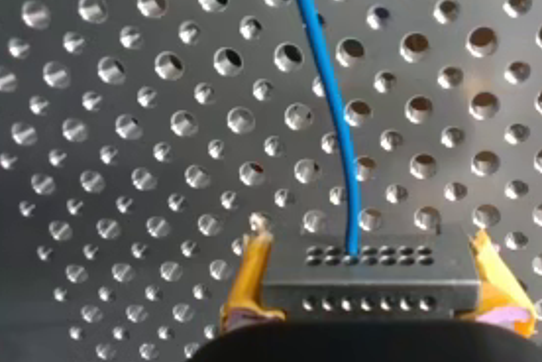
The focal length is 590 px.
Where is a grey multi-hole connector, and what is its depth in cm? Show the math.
Pixel: (411, 276)
Opposite edges: (266, 275), (476, 275)
Size in pixels = 476 - 266 = 210 px
Real size ≈ 4.0 cm
Depth = focal length * real size / size in pixels = 590 * 4.0 / 210 = 11.2 cm
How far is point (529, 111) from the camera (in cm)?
18.5
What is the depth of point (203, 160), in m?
0.206
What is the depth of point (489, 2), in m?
0.172
